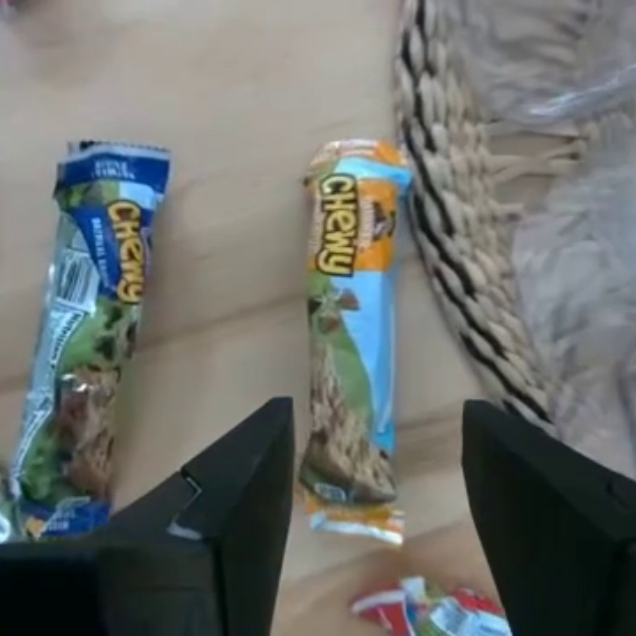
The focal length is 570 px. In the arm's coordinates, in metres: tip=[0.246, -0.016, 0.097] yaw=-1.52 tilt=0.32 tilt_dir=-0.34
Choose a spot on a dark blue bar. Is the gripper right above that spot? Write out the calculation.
Dark blue bar: at (92, 336)
Going straight down, the gripper lands at: (330, 370)
Gap right in the picture ≈ -0.077 m
Gap up in the picture ≈ 0.011 m
Picture right, in the arm's axes = (cos(yaw), sin(yaw)) = (cos(-1.52), sin(-1.52)) = (0.051, -0.999)
Picture up, in the arm's axes = (-sin(yaw), cos(yaw)) = (0.999, 0.051)
Move = gap right × picture right + gap up × picture up = -0.077 × (0.051, -0.999) + 0.011 × (0.999, 0.051) = (0.007, 0.077) m
New position = tip + move = (0.246, -0.016) + (0.007, 0.077) = (0.253, 0.061) m
Distance to move = √(0.007² + 0.077²) = 0.077 m
Lined up (within 0.02 m)? 0.077 ≥ 0.02, so no
